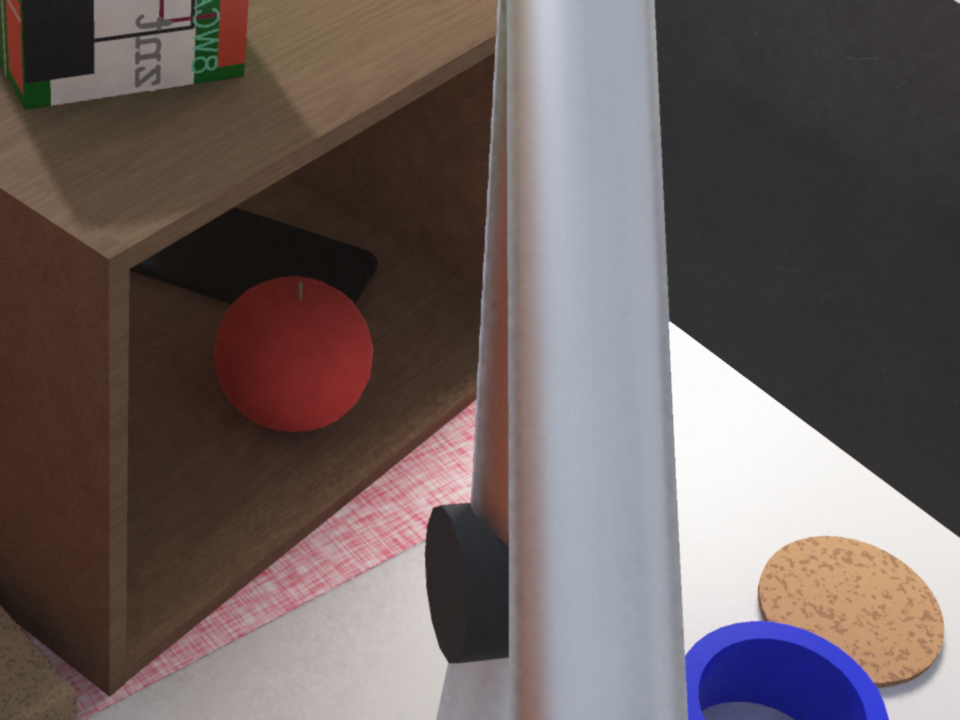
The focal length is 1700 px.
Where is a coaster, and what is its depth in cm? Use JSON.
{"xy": [855, 604], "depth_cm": 86.1}
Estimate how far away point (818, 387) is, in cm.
128.5
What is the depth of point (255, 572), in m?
0.819
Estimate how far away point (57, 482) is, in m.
0.694
